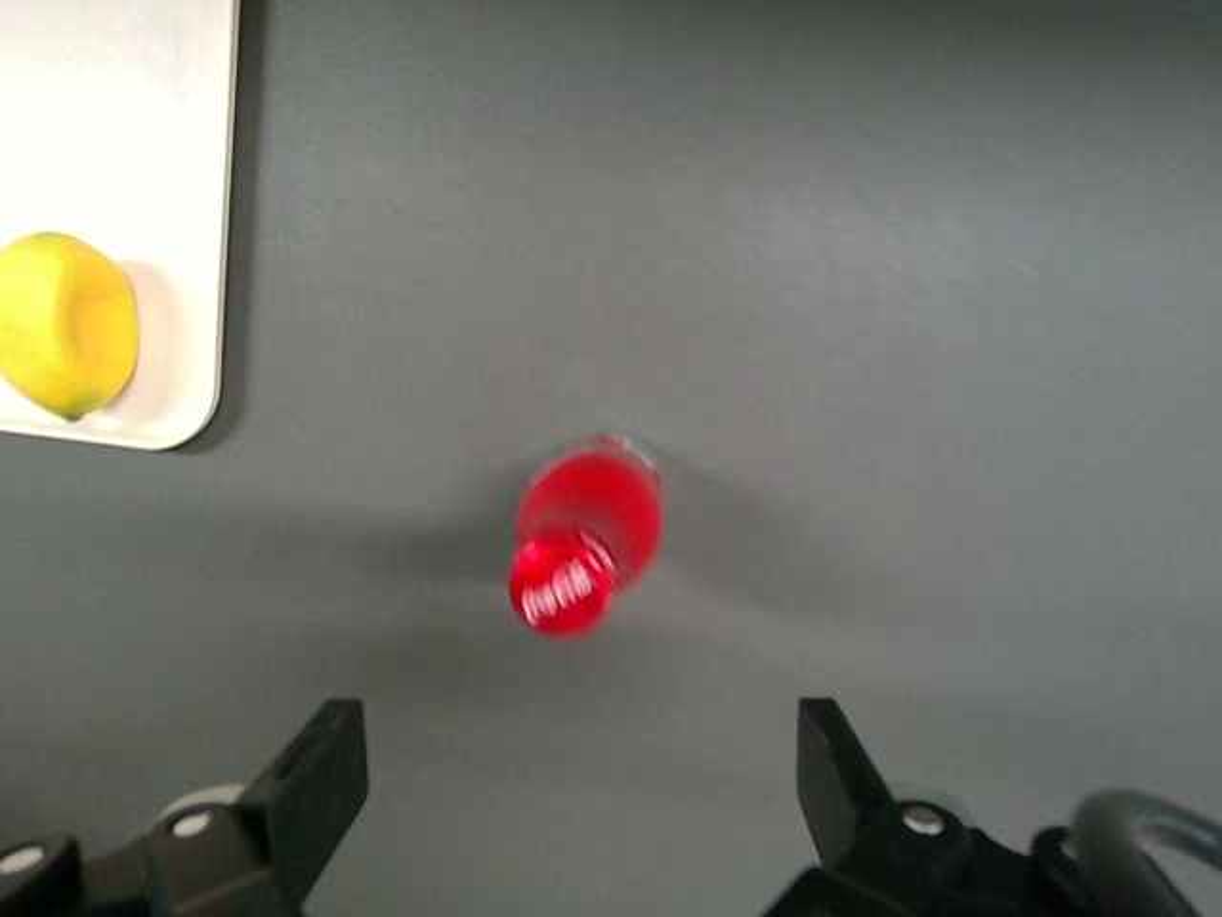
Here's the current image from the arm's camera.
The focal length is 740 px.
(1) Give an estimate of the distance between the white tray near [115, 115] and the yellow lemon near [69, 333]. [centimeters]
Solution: 11.2 centimeters.
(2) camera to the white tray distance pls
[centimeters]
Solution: 34.7 centimeters.
